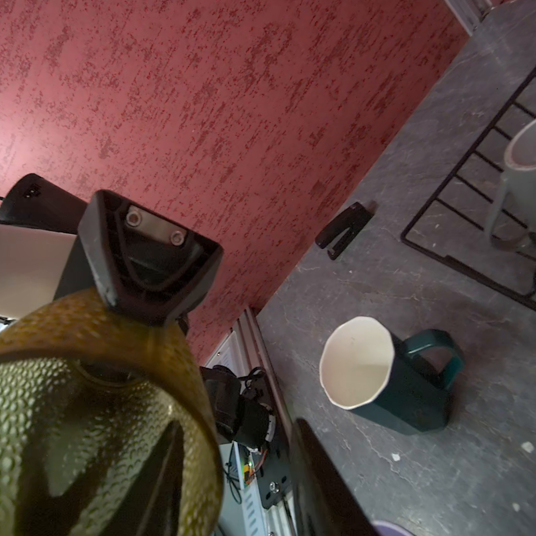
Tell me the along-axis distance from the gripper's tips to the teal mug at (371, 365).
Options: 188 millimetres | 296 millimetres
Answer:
188 millimetres
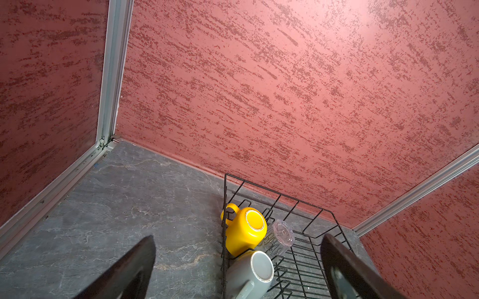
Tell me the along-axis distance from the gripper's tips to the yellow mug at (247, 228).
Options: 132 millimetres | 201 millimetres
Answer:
201 millimetres
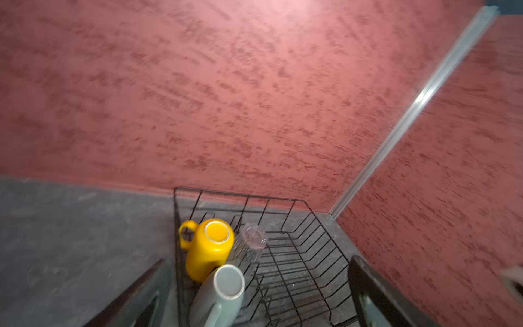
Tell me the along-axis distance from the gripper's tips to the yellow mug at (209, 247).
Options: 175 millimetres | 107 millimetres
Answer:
175 millimetres
